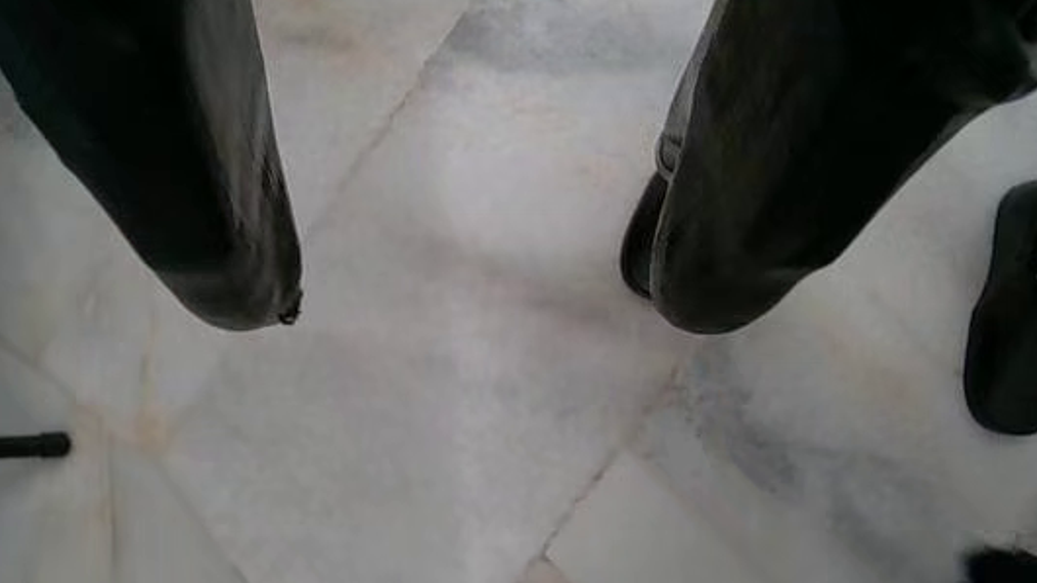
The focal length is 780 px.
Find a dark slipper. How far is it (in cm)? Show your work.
Location: (1022, 306)
Edge pixels: (1020, 184), (1020, 435)
Size in the image = 435 - 184 = 251 px
Physical size ≈ 18.4 cm
Distance from the camera = focal length · physical size / size in the image = 780 · 18.4 / 251 = 57.2 cm
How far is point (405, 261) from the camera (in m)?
0.633
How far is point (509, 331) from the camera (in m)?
0.621
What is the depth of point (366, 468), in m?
0.640
